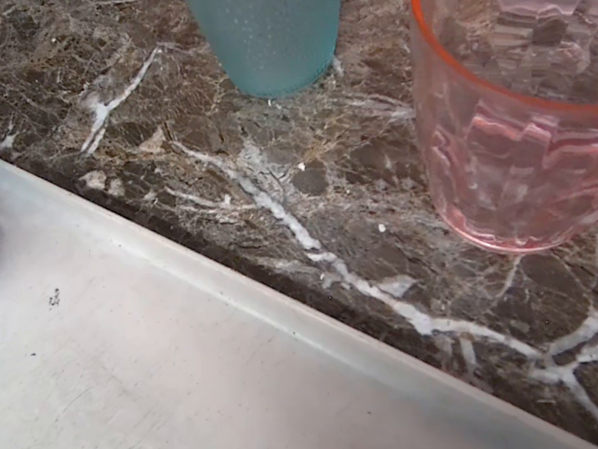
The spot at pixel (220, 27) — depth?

approx. 22.0 cm

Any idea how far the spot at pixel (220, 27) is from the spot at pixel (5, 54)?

approx. 17.8 cm

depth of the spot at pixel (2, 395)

approx. 20.3 cm

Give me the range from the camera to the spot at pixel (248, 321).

approx. 20.4 cm

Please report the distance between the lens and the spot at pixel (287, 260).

approx. 21.9 cm

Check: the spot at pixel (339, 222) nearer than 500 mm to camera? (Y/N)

Y

